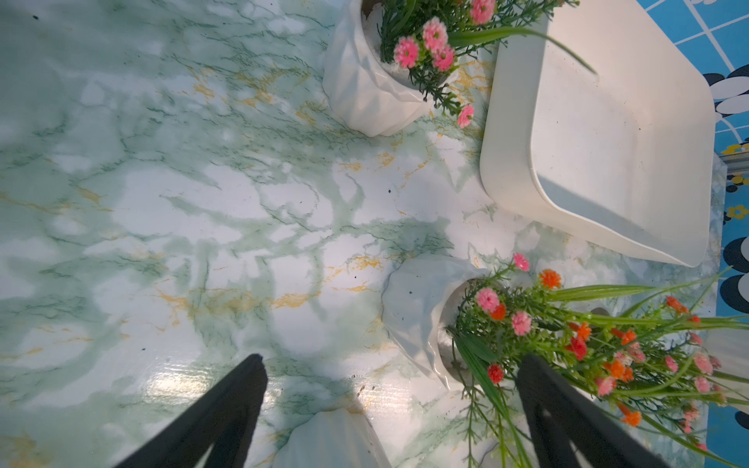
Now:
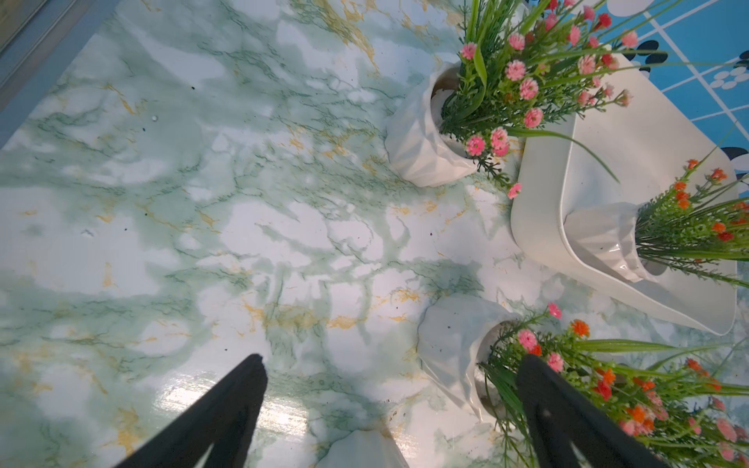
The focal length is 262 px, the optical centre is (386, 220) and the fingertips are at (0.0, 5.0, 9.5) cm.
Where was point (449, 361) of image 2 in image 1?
[411, 329]
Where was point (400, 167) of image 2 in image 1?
[342, 113]
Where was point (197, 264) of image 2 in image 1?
[86, 253]
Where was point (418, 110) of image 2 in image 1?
[348, 29]
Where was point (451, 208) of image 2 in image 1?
[411, 160]
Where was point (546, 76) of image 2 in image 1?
out of view
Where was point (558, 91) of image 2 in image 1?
out of view
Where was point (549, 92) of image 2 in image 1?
out of view
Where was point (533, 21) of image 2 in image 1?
out of view
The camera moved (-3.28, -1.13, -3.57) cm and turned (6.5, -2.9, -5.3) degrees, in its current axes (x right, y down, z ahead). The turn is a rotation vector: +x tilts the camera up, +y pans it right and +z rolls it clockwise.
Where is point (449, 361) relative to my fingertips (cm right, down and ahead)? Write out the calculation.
Same point in image 1: (411, 329)
Lens distortion: small
Corrected for the turn = (411, 329) rotated by (-6.5, 2.9, 5.3) degrees = (414, 369)
Parallax in x = 414 - 449 = -35 px
Pixels from centre = 414 - 386 = 28 px
Depth = (focal length · move right - pixels from centre · move ahead) / parallax = (262 · (-3.28) - 28 · (-3.57)) / (-35) = (-859.36 - (-99.96)) / (-35) = -759.4 / (-35) = 21.7 cm
Right of the camera ≈ 5.2 cm
Down from the camera ≈ 10.9 cm
From the fingertips = (right, down, depth) - fingertips = (5.2, 10.9, 21.7) - (0.0, 5.0, 9.5) = (5.2, 5.9, 12.2) cm
Is that point where the fingertips would close? no
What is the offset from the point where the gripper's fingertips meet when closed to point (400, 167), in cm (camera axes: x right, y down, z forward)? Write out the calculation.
Same point in image 1: (342, 113)
Lens distortion: small
Corrected for the turn = (342, 113) rotated by (-6.5, 2.9, 5.3) degrees = (365, 144)
Parallax in x = 365 - 400 = -35 px
Pixels from centre = 365 - 386 = -21 px
Depth = (focal length · move right - pixels from centre · move ahead) / parallax = (262 · (-3.28) - (-21) · (-3.57)) / (-35) = (-859.36 - 74.97) / (-35) = -934.33 / (-35) = 26.7 cm
Right of the camera ≈ 1.4 cm
Down from the camera ≈ -5.0 cm
From the fingertips = (right, down, depth) - fingertips = (1.4, -5.0, 26.7) - (0.0, 5.0, 9.5) = (1.4, -10.0, 17.2) cm
Is that point where the fingertips would close? no
